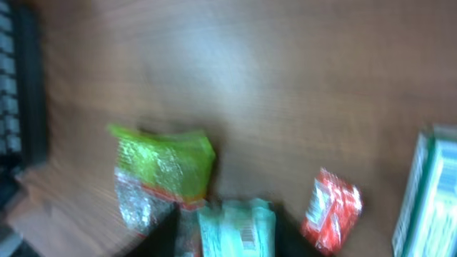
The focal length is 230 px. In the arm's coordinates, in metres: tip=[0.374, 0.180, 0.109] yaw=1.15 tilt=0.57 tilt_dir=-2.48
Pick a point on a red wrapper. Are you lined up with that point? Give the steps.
Red wrapper: at (333, 211)
Where the gripper would land: (297, 147)
Error right in the image: about 0.034 m
Error up in the image: about -0.044 m
Image right, in the arm's axes = (cos(yaw), sin(yaw)) = (cos(1.15), sin(1.15)) = (0.408, 0.913)
Image up, in the arm's axes = (-sin(yaw), cos(yaw)) = (-0.913, 0.408)
Move = error right * image right + error up * image up = 0.034 * (0.408, 0.913) + (-0.044) * (-0.913, 0.408) = (0.054, 0.013) m
Target = tip + move = (0.374, 0.180) + (0.054, 0.013) = (0.428, 0.193) m
Distance to move = sqrt(0.054^2 + 0.013^2) = 0.056 m
Lined up (within 0.02 m)? 0.056 >= 0.02, so no
